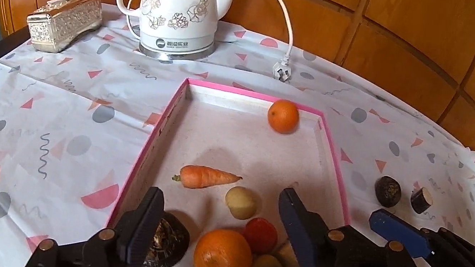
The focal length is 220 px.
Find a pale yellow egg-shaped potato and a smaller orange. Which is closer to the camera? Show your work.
Pale yellow egg-shaped potato: at (241, 202), depth ≈ 16.9 cm
Smaller orange: at (282, 116), depth ≈ 24.6 cm
Compare the depths: 16.9 < 24.6
Answer: pale yellow egg-shaped potato
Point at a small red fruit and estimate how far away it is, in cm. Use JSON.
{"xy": [261, 235], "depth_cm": 14.6}
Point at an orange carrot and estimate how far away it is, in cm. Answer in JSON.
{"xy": [208, 177], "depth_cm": 18.6}
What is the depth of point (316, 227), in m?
0.078
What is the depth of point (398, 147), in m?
0.313
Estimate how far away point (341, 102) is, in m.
0.342
